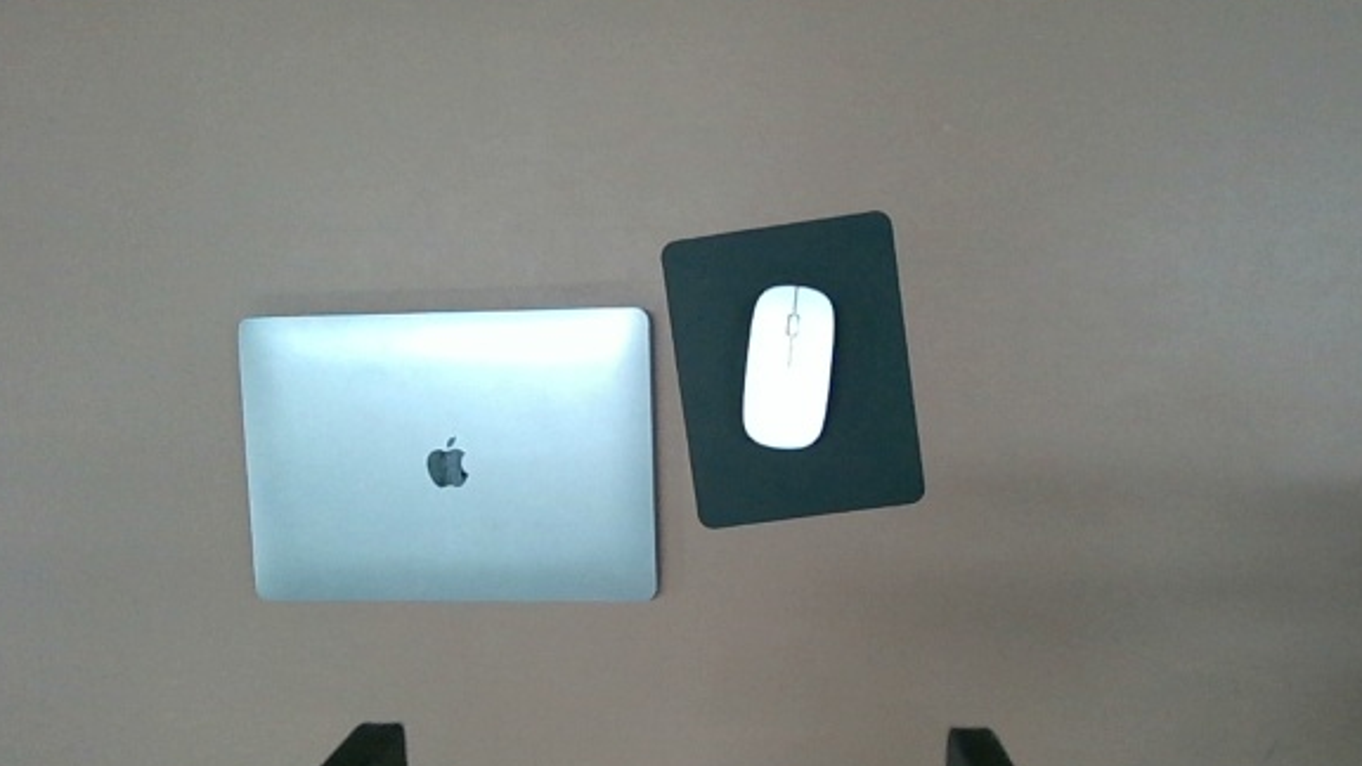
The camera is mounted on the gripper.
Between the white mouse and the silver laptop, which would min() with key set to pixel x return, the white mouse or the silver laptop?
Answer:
The silver laptop.
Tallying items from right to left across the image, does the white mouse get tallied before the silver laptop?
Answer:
Yes.
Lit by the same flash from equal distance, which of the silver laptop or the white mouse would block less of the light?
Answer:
The white mouse.
